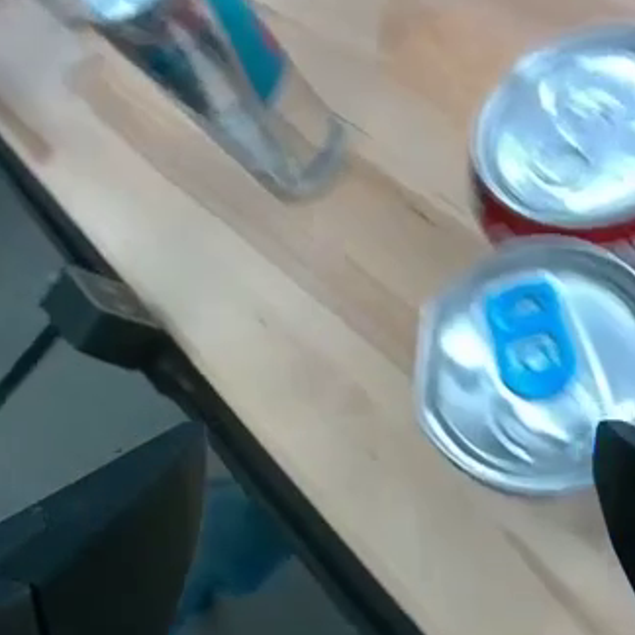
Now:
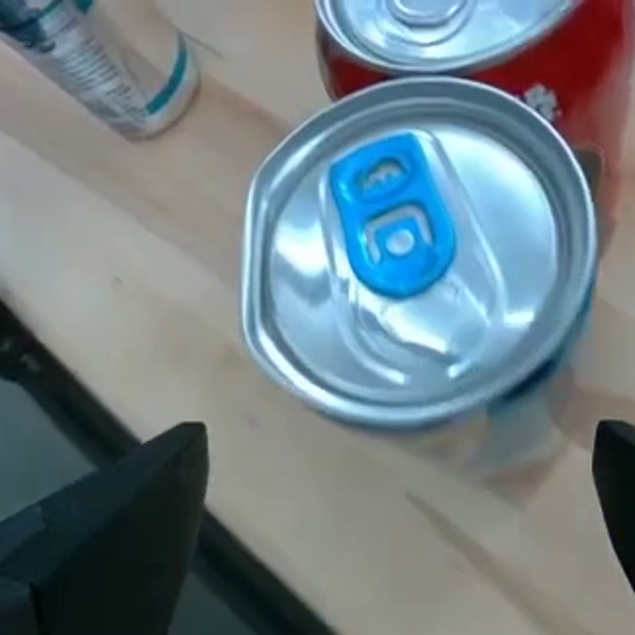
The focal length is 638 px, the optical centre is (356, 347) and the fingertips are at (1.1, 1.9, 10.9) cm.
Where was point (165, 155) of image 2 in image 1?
[311, 218]
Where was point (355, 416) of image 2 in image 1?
[496, 481]
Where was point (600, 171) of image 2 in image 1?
out of view
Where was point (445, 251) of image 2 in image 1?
[567, 370]
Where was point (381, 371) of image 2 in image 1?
[514, 449]
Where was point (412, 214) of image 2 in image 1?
[545, 340]
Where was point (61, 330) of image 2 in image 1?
[213, 358]
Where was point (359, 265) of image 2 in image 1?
[503, 373]
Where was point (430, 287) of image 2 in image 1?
[554, 393]
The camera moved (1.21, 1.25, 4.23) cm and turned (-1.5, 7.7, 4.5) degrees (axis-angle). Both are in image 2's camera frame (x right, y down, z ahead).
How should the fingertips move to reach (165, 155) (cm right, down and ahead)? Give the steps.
In image 1: (311, 218)
Lens distortion: small
Without the rotation = (311, 218) rotated by (1.5, -7.7, -4.5) degrees = (212, 205)
Parallax in y = 205 - 155 = 50 px
Pixels from centre = 205 - 347 = -142 px
Depth = (focal length * move down - pixels from centre * move ahead) / parallax = (638 * 1.25 - (-142) * 4.23) / 50 = (797.5 - (-600.66)) / 50 = 1398.16 / 50 = 28.0 cm
Right of the camera = (x - centre x) * depth / focal length = (165 - 356) * 28.0 / 638 = -8.4 cm
Down from the camera = (y - centre y) * depth / focal length = (155 - 347) * 28.0 / 638 = -8.4 cm
From the fingertips = (right, down, depth) - fingertips = (-8.4, -8.4, 28.0) - (1.1, 1.9, 10.9) = (-9.5, -10.3, 17.1) cm
Between the fingers? no
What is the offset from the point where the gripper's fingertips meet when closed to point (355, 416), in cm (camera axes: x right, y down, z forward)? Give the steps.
In image 1: (496, 481)
Lens distortion: small
Without the rotation = (496, 481) rotated by (1.5, -7.7, -4.5) degrees = (417, 453)
Parallax in x = 417 - 355 = 62 px
Pixels from centre = 417 - 356 = 61 px
Depth = (focal length * move right - pixels from centre * move ahead) / parallax = (638 * 1.21 - 61 * 4.23) / 62 = (771.98 - 258.03) / 62 = 513.95 / 62 = 8.3 cm
Right of the camera = (x - centre x) * depth / focal length = (355 - 356) * 8.3 / 638 = 0.0 cm
Down from the camera = (y - centre y) * depth / focal length = (416 - 347) * 8.3 / 638 = 0.9 cm
From the fingertips = (right, down, depth) - fingertips = (0.0, 0.9, 8.3) - (1.1, 1.9, 10.9) = (-1.1, -1.0, -2.6) cm
Between the fingers? no
